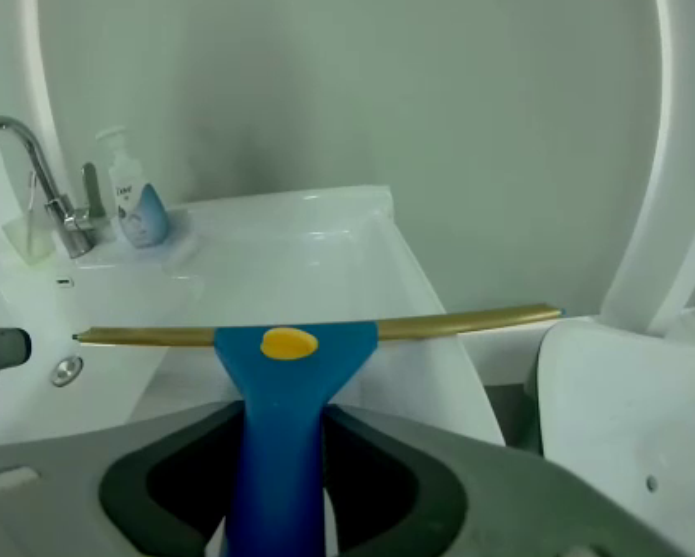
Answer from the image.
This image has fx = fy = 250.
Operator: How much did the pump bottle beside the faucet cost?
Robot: I can't tell what the bottle cost from a photo.
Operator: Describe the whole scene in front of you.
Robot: A gripper is holding a blue squeegee-like tool with a yellow oval on it and a long gold-colored bar across the top. Behind it is a white sink with a metal faucet, a pump bottle and a small cup, set against a plain wall. Another white fixture is partly visible on the right.
Operator: What is the true 3D distance from the handle near (269, 495) to point (437, 162), in inches? Digits only.
Robot: 19.5
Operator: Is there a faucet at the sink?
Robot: Yes, a curved metal faucet is on the left side of the sink.
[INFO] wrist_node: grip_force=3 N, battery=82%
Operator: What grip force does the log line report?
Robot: The log line reports a grip force of 3 N.
